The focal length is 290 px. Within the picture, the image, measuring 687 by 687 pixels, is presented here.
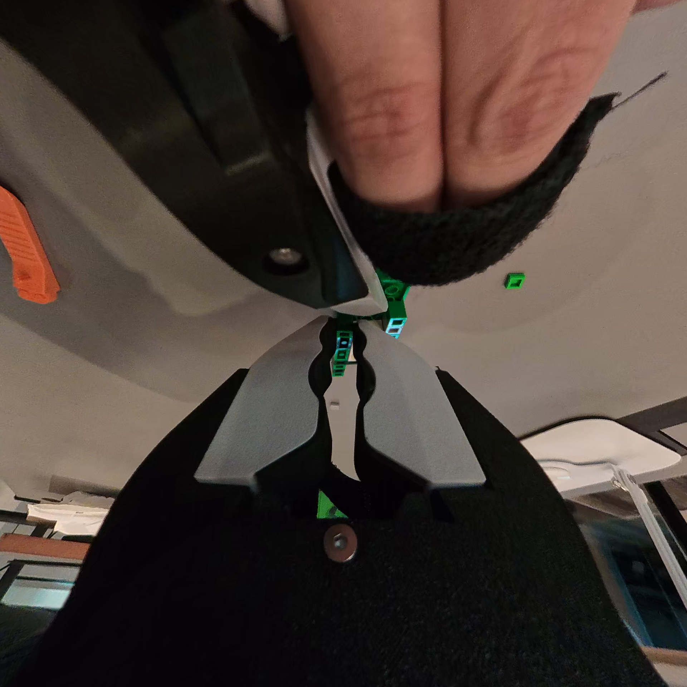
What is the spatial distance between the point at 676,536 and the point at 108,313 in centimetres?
160.5

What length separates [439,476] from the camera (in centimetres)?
6.4

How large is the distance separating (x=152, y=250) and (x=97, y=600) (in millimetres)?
163

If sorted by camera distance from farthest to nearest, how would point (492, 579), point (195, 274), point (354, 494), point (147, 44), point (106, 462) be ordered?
point (106, 462)
point (195, 274)
point (354, 494)
point (492, 579)
point (147, 44)

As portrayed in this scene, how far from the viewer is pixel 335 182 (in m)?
0.054

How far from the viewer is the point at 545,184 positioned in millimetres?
47

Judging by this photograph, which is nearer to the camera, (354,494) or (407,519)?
(407,519)

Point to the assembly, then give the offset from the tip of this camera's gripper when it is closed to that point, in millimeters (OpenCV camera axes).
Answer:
[396, 297], offset (25, -13, -5)

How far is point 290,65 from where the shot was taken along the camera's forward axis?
4.1 cm

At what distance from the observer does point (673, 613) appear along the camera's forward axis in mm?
2350

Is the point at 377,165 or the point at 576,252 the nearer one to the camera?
the point at 377,165

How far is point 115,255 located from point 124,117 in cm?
17.7

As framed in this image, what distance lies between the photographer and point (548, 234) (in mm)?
140

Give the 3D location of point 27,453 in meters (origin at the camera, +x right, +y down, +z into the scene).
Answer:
(-0.464, 0.162, 0.423)

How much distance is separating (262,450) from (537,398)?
0.253 m

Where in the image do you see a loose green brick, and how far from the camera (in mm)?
[515, 280], 158 mm

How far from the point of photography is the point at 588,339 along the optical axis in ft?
0.620

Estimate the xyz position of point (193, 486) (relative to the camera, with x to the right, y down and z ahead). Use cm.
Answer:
(-3.2, 3.1, 6.2)

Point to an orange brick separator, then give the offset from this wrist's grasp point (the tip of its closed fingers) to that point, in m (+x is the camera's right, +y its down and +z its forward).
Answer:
(26, 253), offset (-0.177, -0.041, 0.017)

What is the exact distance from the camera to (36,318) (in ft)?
0.683

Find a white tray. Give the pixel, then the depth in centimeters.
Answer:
[594, 449], 29.3 centimeters
